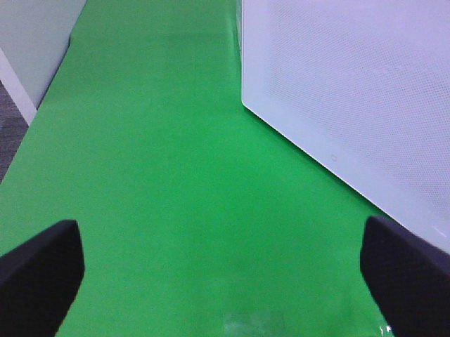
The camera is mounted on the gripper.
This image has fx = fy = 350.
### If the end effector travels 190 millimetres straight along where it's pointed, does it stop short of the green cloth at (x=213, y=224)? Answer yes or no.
Yes.

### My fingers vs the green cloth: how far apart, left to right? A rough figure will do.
Left 9 millimetres.

